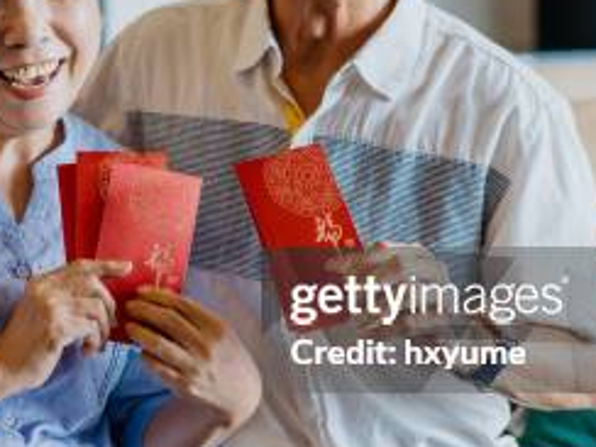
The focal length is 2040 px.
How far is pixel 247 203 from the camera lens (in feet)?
6.66

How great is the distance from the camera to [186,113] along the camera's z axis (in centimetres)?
218

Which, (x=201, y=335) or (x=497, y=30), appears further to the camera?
(x=497, y=30)

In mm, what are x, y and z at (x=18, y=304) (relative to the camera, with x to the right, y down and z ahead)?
(-251, 73, 1820)

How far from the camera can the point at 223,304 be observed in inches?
83.2

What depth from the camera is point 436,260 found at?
2019mm

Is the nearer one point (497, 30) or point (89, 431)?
point (89, 431)

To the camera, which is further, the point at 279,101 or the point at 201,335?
the point at 279,101

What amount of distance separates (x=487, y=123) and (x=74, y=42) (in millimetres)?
453

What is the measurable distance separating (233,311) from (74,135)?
0.26m

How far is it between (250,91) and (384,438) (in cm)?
39

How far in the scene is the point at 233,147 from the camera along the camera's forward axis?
7.04ft

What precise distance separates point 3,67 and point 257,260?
1.33 feet

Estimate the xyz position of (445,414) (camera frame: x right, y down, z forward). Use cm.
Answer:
(15, 20, 213)

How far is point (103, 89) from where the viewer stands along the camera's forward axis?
2.27 meters

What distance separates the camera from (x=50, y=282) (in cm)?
177

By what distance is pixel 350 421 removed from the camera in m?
2.09

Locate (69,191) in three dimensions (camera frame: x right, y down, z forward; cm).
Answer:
(-20, -3, 178)

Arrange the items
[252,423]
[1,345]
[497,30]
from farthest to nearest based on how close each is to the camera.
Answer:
[497,30] → [252,423] → [1,345]

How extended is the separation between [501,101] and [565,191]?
111 mm

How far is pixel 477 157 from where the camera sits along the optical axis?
81.8 inches

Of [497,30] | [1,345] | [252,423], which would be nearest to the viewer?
[1,345]

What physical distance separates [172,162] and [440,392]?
37cm
